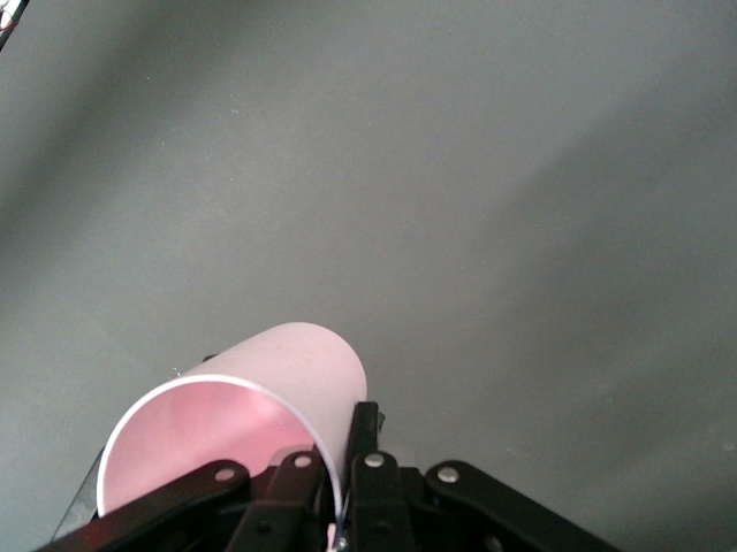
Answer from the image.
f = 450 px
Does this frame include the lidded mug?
no
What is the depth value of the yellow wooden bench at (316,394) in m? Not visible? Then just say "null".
null
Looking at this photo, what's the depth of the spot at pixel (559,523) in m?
0.093 metres
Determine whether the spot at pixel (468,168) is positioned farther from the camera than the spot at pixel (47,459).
no
